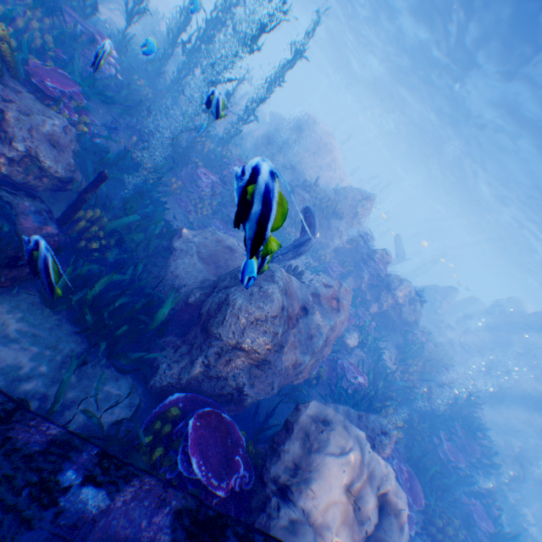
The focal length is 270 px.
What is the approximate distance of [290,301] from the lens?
20.0 ft

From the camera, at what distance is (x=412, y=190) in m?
60.3

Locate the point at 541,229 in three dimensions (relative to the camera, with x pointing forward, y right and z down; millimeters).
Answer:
(21844, 21810, -3379)

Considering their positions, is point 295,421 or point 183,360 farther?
point 183,360

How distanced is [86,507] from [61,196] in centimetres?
570

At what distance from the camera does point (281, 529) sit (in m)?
3.22

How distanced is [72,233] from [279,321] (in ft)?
14.4

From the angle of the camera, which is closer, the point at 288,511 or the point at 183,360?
the point at 288,511

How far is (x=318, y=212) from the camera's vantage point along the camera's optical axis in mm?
14703

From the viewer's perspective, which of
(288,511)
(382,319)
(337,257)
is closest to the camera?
(288,511)

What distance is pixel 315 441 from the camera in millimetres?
3861

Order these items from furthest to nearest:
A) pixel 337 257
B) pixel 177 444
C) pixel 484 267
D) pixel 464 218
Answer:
pixel 484 267, pixel 464 218, pixel 337 257, pixel 177 444

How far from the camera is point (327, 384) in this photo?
9.09 meters

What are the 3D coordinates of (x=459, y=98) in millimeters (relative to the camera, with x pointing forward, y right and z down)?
(18312, 12733, -11646)

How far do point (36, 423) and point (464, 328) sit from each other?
27.1 m

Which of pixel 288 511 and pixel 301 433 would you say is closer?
pixel 288 511

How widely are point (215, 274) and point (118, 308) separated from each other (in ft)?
9.56

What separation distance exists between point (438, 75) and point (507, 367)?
20.8 metres

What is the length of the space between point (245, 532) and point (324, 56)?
52.0 m

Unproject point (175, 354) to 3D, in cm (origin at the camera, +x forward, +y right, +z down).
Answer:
(480, -169, 148)

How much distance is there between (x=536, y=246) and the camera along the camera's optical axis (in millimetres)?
25219

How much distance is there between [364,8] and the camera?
66.9 feet

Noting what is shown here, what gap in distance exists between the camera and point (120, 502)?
2223 millimetres
